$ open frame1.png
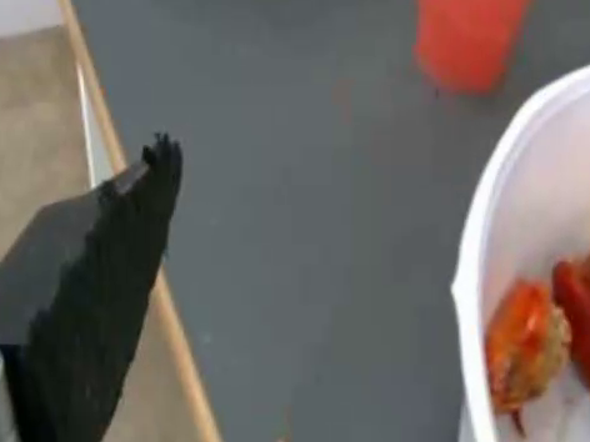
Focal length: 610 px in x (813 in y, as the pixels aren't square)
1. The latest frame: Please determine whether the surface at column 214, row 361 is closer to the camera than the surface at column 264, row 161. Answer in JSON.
{"estimate": true}
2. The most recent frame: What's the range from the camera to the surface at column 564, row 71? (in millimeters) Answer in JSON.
{"estimate_mm": 385}
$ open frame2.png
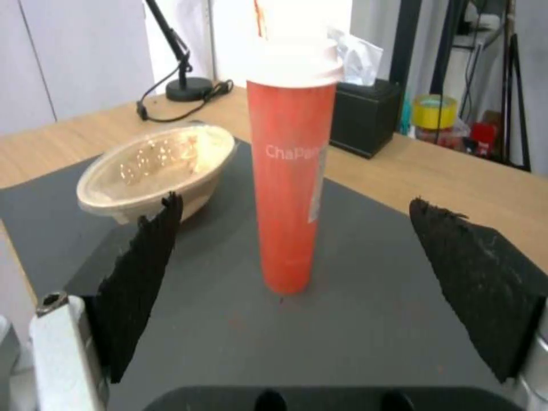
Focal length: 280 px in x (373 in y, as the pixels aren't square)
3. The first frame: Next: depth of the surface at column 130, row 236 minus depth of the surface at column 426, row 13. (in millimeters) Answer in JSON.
{"estimate_mm": -226}
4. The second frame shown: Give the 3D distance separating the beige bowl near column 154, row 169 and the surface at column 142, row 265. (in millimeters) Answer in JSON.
{"estimate_mm": 372}
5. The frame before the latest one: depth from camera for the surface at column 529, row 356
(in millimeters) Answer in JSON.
{"estimate_mm": 245}
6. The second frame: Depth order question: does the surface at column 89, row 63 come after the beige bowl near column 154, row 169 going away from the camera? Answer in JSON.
{"estimate": true}
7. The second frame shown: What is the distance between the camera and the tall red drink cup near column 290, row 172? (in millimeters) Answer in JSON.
{"estimate_mm": 237}
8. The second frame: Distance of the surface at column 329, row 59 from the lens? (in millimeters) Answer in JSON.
{"estimate_mm": 215}
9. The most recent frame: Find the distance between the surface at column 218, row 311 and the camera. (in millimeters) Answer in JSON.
{"estimate_mm": 308}
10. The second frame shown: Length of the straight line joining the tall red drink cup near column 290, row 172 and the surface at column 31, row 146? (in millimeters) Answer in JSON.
{"estimate_mm": 689}
